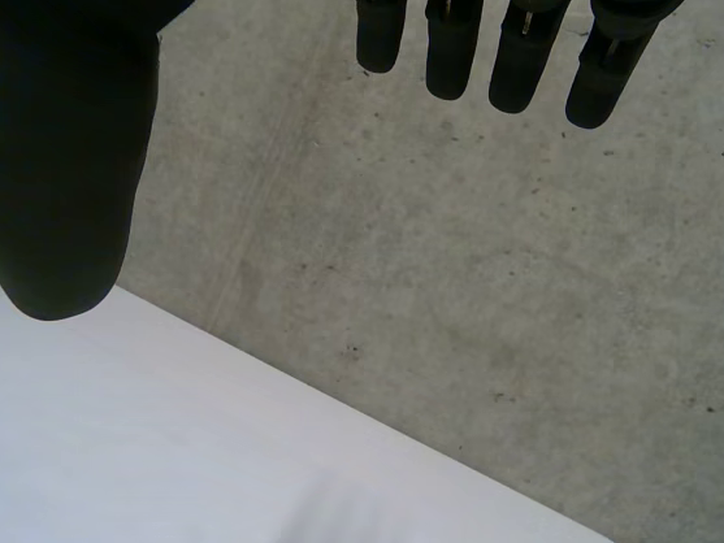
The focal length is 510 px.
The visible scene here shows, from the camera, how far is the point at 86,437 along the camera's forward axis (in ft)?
1.431

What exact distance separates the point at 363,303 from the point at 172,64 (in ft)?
1.449

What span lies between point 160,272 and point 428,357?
0.416m

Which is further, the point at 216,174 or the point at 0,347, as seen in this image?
the point at 216,174

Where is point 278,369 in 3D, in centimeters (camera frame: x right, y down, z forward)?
(-11.9, 14.1, 73.9)

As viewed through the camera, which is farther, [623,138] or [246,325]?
[246,325]

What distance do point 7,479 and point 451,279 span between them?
0.506 meters

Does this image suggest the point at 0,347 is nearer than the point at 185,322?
Yes

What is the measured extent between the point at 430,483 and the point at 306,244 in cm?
34.7

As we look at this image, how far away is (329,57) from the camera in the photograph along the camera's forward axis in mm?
682

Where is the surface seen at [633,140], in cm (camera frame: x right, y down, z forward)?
(32.9, -15.8, 61.4)

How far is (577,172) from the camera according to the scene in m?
0.632

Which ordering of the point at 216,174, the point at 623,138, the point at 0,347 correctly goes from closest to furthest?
the point at 0,347, the point at 623,138, the point at 216,174

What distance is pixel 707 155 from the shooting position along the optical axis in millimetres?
599

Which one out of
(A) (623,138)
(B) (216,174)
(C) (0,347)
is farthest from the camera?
(B) (216,174)

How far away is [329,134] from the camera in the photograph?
0.693m

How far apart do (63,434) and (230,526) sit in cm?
16.1

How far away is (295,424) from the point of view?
0.608 metres

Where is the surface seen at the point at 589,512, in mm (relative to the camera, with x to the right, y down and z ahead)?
(298, 316, 671)

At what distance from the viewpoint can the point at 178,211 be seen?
753 millimetres

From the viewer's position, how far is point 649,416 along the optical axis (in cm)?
64.3

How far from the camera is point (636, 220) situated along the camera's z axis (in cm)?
62.3

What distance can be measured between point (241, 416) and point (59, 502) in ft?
0.735
